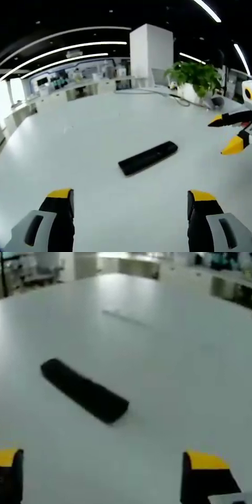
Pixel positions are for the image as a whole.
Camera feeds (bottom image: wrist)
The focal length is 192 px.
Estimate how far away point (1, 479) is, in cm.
6.5
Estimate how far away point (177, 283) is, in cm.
236.7
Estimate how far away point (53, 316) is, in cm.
50.4
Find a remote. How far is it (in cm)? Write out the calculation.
Pixel: (84, 391)
Edges: (75, 402), (89, 379)
Apparent size = sqrt((89 - 75)^2 + (402 - 379)^2) = 27 px
Actual size: about 3.8 cm
Depth = focal length * actual size / apparent size = 192 * 3.8 / 27 = 27.0 cm
